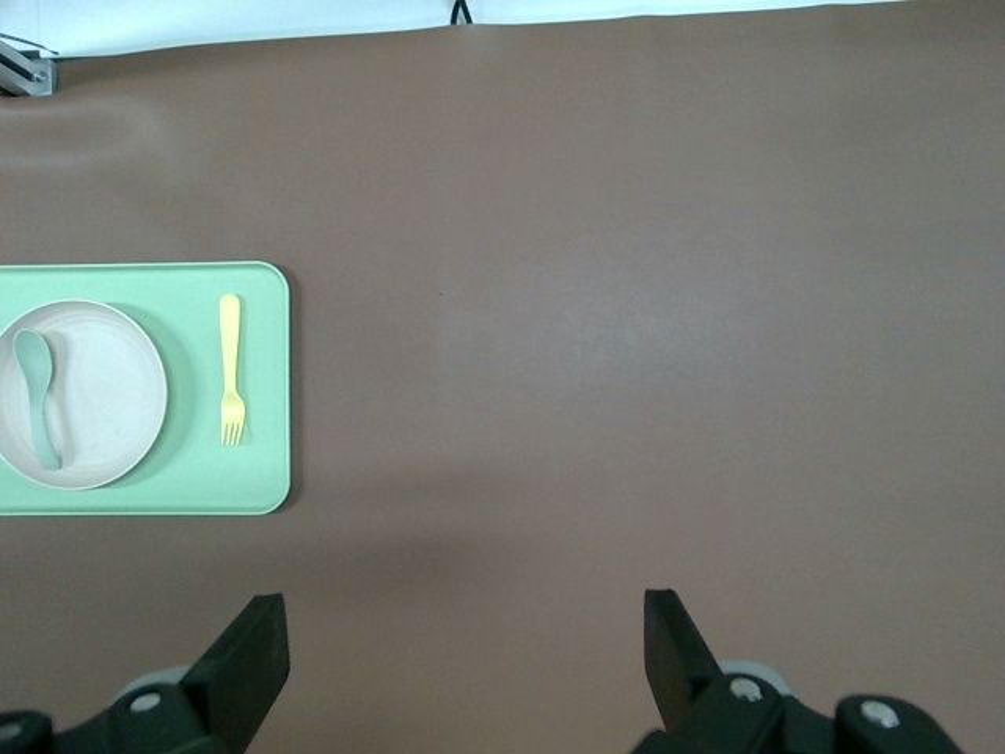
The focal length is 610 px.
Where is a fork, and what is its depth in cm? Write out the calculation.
Location: (231, 368)
Edges: (231, 292), (233, 445)
Apparent span = sqrt((233 - 231)^2 + (445 - 292)^2) = 153 px
True span: about 16.1 cm
Depth = focal length * true span / apparent span = 610 * 16.1 / 153 = 64.2 cm
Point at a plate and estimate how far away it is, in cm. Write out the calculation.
Location: (109, 395)
Edges: (84, 300), (84, 489)
Apparent span = 489 - 300 = 189 px
True span: about 20.0 cm
Depth = focal length * true span / apparent span = 610 * 20.0 / 189 = 64.6 cm
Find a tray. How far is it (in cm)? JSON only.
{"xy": [189, 497], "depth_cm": 64.0}
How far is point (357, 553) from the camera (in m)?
0.635
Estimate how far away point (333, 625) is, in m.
0.634
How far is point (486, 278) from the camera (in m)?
0.636
